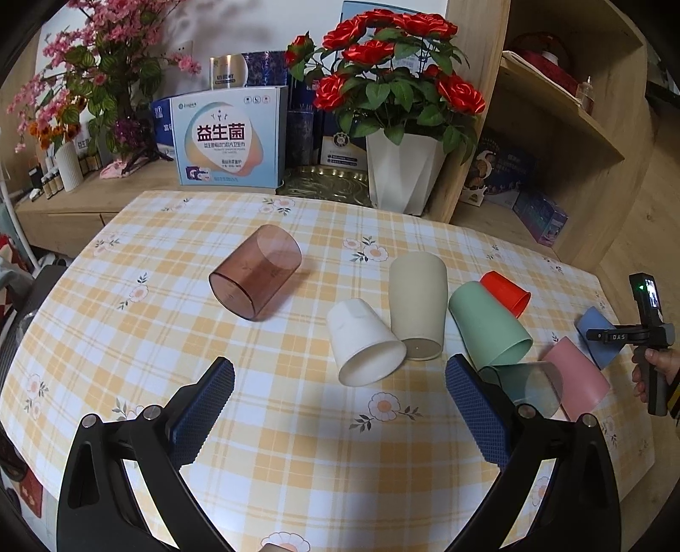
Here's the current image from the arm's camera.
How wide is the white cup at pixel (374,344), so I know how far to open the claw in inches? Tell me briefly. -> Just about 2.2in.
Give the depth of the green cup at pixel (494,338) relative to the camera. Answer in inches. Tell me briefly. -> Roughly 9.0in.
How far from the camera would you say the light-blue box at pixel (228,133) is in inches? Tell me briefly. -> 18.5in.
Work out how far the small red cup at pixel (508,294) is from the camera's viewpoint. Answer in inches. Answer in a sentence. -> The depth is 11.3in.
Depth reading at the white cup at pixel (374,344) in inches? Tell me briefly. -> 8.1in.
